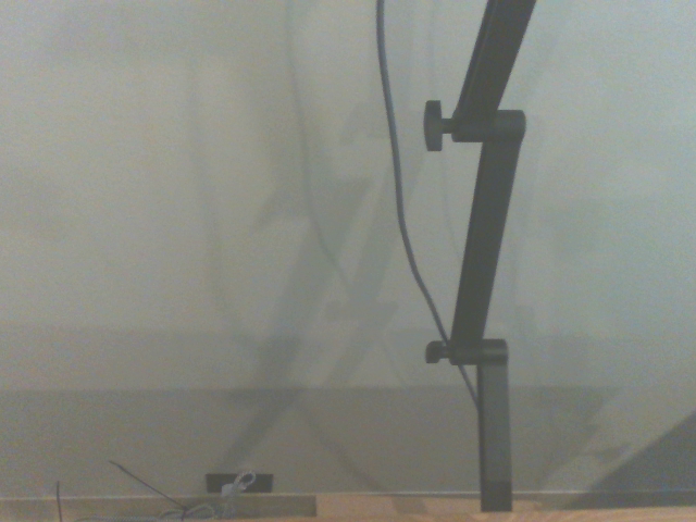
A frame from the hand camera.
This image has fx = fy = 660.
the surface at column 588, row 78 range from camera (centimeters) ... 62.8
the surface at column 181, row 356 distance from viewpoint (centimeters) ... 86.4
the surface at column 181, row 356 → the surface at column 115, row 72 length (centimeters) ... 39.0
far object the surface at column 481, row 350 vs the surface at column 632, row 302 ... surface at column 632, row 302
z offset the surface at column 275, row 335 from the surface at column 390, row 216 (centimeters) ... 12.3
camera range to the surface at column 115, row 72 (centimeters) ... 60.8
